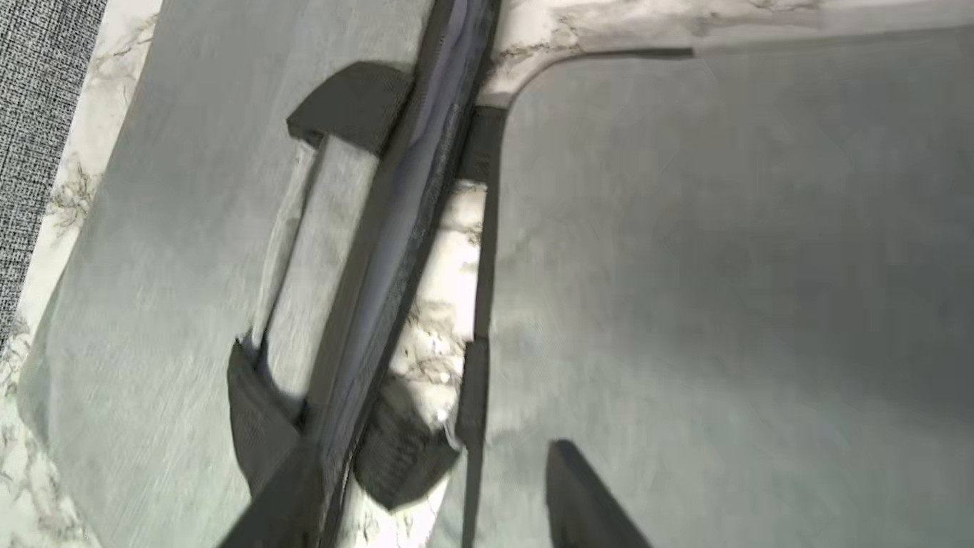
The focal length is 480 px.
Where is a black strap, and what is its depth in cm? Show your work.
Pixel: (353, 106)
Endpoints: (339, 137), (362, 61)
Size in pixels = √((362 - 339)² + (137 - 61)²) = 79 px
Physical size ≈ 3.5 cm
Depth = focal length × physical size / size in pixels = 480 × 3.5 / 79 = 21.3 cm
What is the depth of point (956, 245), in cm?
13.5
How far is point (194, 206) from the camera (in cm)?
29.5
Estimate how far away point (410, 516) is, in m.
0.227
